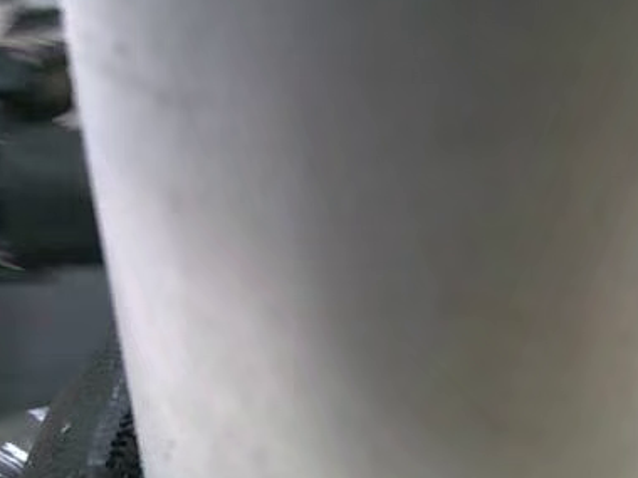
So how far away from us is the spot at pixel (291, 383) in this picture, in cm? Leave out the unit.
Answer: 5.6
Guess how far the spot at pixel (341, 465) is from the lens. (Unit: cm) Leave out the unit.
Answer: 5.9
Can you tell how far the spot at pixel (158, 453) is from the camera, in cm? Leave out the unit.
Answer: 6.3
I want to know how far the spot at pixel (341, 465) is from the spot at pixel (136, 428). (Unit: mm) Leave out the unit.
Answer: 21
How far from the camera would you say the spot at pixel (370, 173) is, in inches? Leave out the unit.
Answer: 1.8
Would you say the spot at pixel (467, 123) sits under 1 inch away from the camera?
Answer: nope
